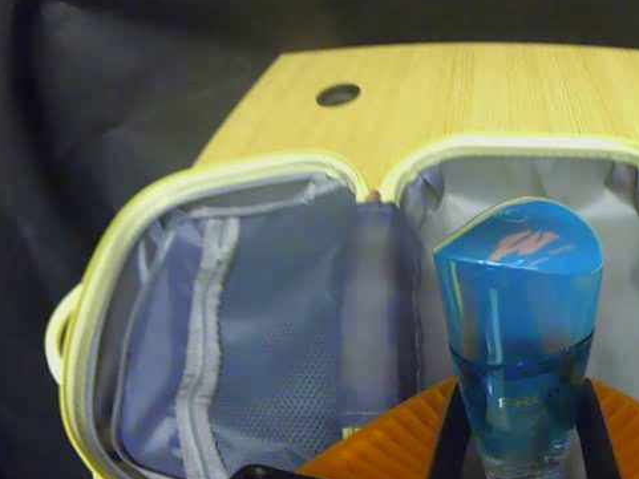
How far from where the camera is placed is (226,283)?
0.323 metres

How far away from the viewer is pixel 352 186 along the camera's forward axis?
31.4 cm

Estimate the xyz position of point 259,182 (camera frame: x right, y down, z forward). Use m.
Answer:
(-0.052, -0.051, 0.356)

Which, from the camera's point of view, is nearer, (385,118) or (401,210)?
(401,210)

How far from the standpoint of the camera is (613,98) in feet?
1.279

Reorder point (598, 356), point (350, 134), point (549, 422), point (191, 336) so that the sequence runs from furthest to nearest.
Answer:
point (350, 134) → point (191, 336) → point (598, 356) → point (549, 422)

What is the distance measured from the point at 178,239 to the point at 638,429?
1.177ft

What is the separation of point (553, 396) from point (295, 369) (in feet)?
0.596

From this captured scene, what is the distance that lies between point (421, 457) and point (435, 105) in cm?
45.7

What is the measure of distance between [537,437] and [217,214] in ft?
1.037

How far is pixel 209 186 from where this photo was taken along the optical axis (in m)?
0.367

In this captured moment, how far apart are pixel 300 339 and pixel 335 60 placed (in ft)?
1.665

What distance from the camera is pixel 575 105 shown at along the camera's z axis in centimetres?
40.1

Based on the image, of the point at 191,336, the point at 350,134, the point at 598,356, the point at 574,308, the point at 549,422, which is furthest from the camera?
the point at 350,134

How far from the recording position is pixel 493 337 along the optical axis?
9.1cm

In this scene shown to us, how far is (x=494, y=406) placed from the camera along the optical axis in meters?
0.105

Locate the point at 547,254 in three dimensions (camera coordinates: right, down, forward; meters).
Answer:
(0.048, 0.004, 0.081)

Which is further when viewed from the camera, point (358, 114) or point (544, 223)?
point (358, 114)

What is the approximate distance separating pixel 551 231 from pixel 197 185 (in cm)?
33.0

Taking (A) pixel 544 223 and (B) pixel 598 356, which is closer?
(A) pixel 544 223

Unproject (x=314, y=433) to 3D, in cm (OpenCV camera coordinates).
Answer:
(-1.5, 12.1, 22.2)

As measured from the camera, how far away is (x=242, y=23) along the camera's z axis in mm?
584

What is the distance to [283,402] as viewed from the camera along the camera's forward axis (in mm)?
245
